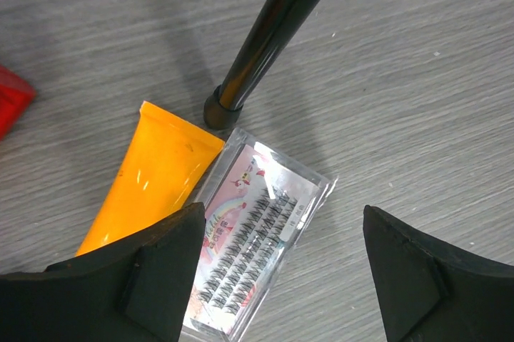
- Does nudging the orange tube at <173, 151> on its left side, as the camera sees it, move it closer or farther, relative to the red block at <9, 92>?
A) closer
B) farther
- B
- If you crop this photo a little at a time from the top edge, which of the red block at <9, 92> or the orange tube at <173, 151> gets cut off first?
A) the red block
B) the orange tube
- A
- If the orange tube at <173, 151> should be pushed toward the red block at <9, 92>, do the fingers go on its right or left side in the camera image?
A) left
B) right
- B
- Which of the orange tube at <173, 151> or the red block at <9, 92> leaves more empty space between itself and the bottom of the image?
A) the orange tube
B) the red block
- B
